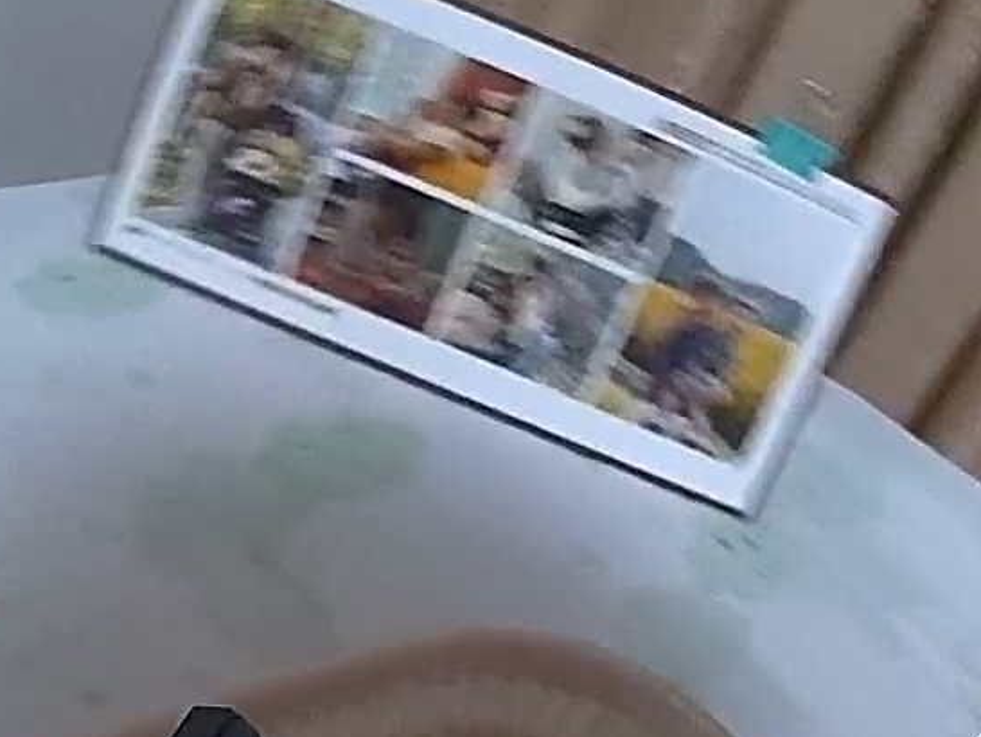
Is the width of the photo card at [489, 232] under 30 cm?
yes

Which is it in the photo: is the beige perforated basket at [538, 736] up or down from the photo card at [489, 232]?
down

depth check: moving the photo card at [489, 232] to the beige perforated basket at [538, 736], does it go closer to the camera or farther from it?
closer

